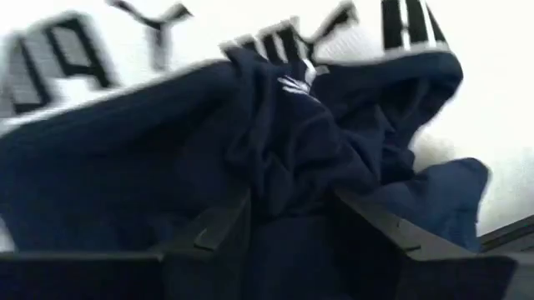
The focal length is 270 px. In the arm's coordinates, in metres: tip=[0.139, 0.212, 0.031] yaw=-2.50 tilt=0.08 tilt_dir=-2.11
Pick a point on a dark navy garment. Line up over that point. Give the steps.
Dark navy garment: at (275, 167)
Where the gripper would land: (291, 196)
Error right in the picture ≈ -0.007 m
Error up in the picture ≈ 0.015 m
Picture right, in the arm's axes = (cos(yaw), sin(yaw)) = (cos(-2.50), sin(-2.50)) = (-0.801, -0.598)
Picture up, in the arm's axes = (-sin(yaw), cos(yaw)) = (0.598, -0.801)
Move = error right × picture right + error up × picture up = -0.007 × (-0.801, -0.598) + 0.015 × (0.598, -0.801) = (0.015, -0.008) m
Goal = tip + move = (0.139, 0.212) + (0.015, -0.008) = (0.154, 0.204) m
Length of the move = √(0.015² + (-0.008)²) = 0.017 m
Lined up already (within 0.02 m)? 0.017 < 0.02, so yes
